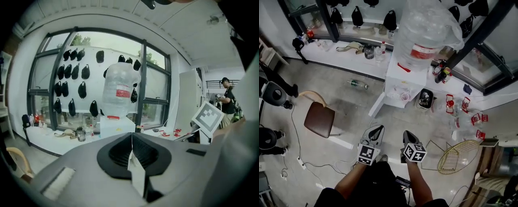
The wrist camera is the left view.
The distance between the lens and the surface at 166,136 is 87.1 cm.
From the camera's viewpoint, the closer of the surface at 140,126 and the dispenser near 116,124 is the dispenser near 116,124.
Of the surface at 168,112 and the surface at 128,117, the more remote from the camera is the surface at 168,112.
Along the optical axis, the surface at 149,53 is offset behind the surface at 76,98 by 43.0 cm.
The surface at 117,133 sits 44.6 cm from the camera.
